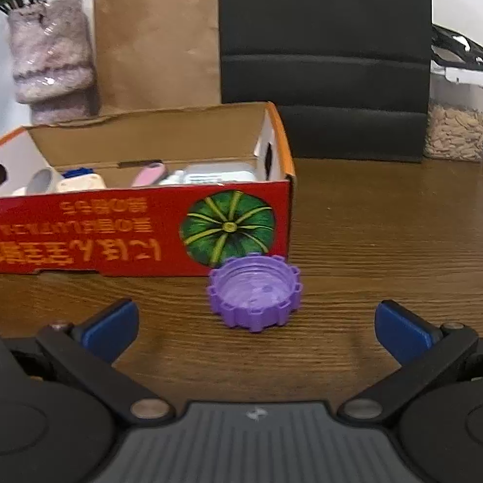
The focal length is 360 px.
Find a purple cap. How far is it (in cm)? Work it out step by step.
Pixel: (254, 298)
Endpoints: (209, 303), (301, 282)
Apparent size = √((301 − 209)² + (303 − 282)²) = 94 px
Actual size ≈ 5.4 cm
Depth = focal length × actual size / apparent size = 360 × 5.4 / 94 = 20.7 cm
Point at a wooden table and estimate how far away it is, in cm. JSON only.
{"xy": [403, 254], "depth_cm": 26.5}
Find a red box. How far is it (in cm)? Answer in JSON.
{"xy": [101, 234], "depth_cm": 22.6}
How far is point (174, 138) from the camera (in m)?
0.428
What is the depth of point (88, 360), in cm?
7.0
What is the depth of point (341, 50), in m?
0.388
